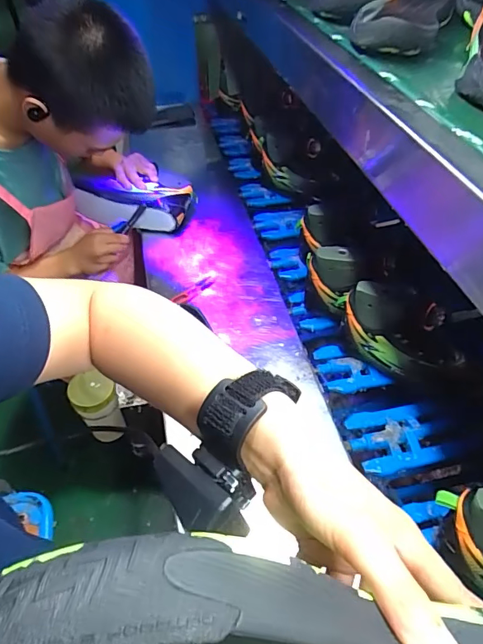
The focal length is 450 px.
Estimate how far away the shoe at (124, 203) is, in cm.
93.2
